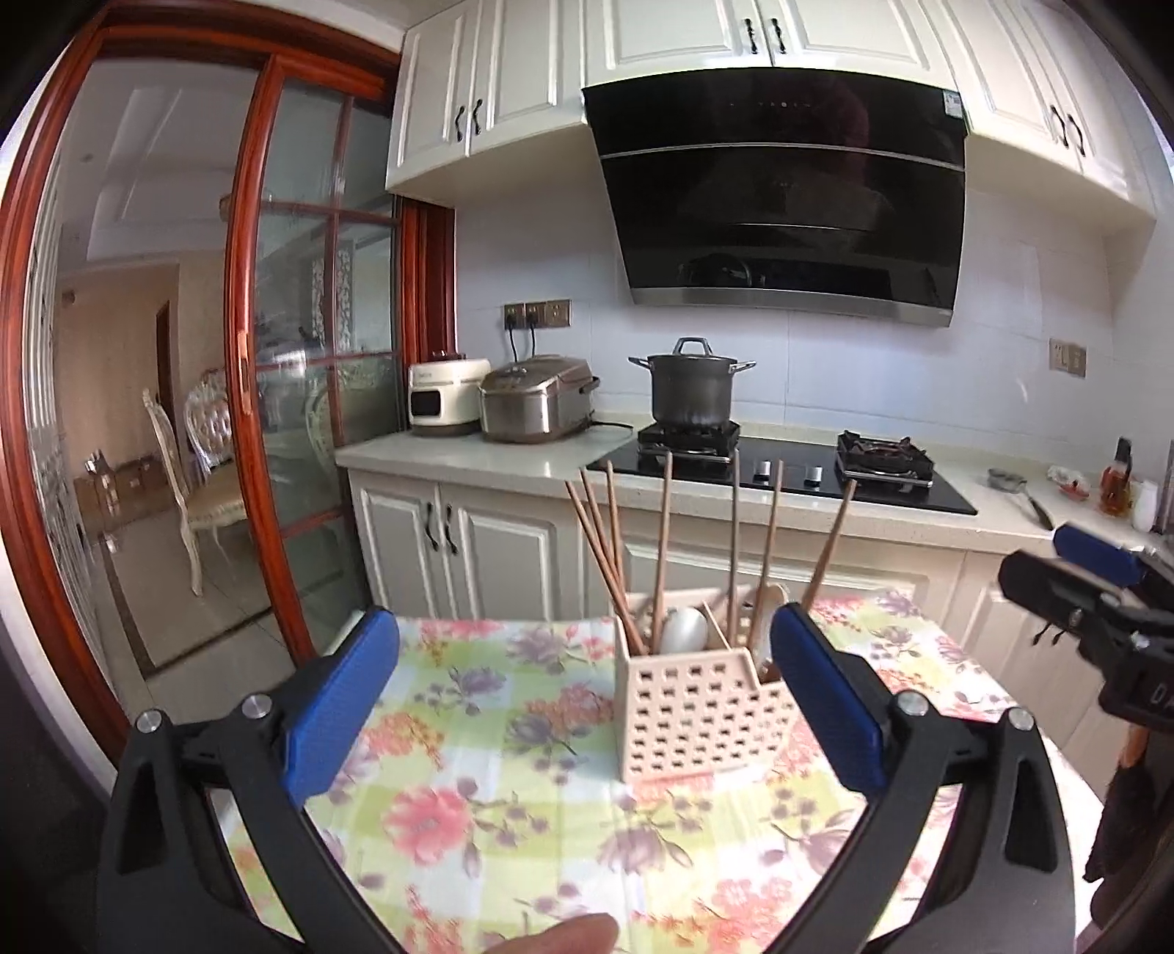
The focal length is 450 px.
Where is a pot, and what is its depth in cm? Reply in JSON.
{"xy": [690, 385], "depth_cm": 94.0}
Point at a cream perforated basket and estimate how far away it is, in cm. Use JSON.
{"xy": [690, 713], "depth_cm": 29.2}
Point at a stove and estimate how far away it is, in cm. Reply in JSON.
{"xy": [890, 478], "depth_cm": 78.4}
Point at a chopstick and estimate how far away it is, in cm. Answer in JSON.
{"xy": [850, 488], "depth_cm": 32.9}
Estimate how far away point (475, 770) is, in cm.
33.0
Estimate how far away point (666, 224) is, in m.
1.00
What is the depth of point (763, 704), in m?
0.29
